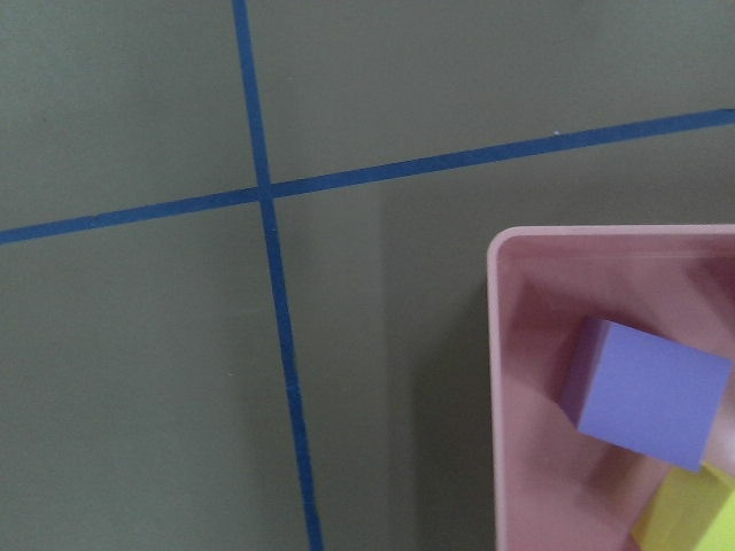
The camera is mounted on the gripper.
Prompt: Need depth of the spot at pixel <160, 444> from the camera. I need it in meters. A rough figure will do.
Response: 0.39 metres

Prompt: camera to the spot at pixel <264, 499> distance pls
I need it in meters. A rough figure will do.
Response: 0.38 metres

Prompt: How far does the spot at pixel <270, 239> sit from the spot at pixel <264, 499>? I need it in meters. A rough figure will do.
Response: 0.18 metres

Prompt: depth from camera for the spot at pixel <699, 266>
I need it in meters. A rough figure will do.
Response: 0.33 metres

Prompt: What distance is the spot at pixel <53, 421> from the camera at? I need it in meters. A rough figure will do.
Response: 0.41 metres

Prompt: Where along the depth axis is the spot at pixel <428, 75>, counting from the camera? I need it in meters. A rough figure will do.
Response: 0.36 metres

